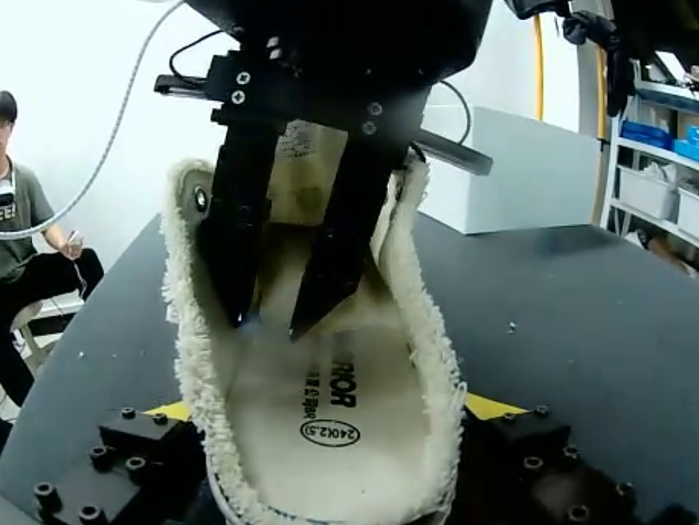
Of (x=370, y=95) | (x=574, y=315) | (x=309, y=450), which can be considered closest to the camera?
(x=309, y=450)

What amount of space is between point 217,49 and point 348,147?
58.05 inches

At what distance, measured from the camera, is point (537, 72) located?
1.092 metres

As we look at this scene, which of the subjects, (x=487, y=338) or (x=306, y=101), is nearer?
(x=306, y=101)

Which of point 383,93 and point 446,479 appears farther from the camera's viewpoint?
point 383,93

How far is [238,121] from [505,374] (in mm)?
168

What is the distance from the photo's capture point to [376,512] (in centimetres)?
6.1

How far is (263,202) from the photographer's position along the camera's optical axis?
0.420ft

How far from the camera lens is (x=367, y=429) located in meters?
0.095

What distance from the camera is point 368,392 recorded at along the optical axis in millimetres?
112

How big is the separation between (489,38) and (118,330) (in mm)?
2060

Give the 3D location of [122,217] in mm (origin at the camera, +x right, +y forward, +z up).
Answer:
(-1117, 1301, 242)

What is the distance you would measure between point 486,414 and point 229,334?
0.107 meters

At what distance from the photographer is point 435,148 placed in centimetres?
12.1

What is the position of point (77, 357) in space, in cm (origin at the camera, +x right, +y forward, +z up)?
(-17.3, 14.3, -5.7)

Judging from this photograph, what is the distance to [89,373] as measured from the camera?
5.22 inches

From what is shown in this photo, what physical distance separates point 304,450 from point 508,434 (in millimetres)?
59

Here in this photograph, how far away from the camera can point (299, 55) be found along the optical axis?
0.091m

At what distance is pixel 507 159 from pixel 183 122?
139.0cm

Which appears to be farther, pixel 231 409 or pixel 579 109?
pixel 579 109

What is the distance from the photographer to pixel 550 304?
0.206 m

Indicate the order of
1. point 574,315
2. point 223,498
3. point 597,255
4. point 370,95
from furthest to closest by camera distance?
point 597,255 → point 574,315 → point 370,95 → point 223,498

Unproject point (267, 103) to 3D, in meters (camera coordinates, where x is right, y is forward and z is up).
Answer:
(-0.029, 0.103, 0.058)
